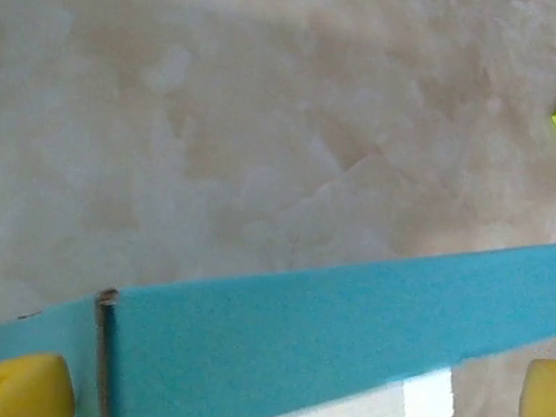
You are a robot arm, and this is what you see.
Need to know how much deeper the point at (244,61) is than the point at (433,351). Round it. 0.14 m
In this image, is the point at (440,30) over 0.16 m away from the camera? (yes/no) yes
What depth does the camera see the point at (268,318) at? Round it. 0.11 m
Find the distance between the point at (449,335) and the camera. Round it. 0.13 m
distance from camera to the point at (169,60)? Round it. 0.24 m
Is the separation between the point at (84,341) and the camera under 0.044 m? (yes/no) no
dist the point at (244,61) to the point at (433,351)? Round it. 0.18 m
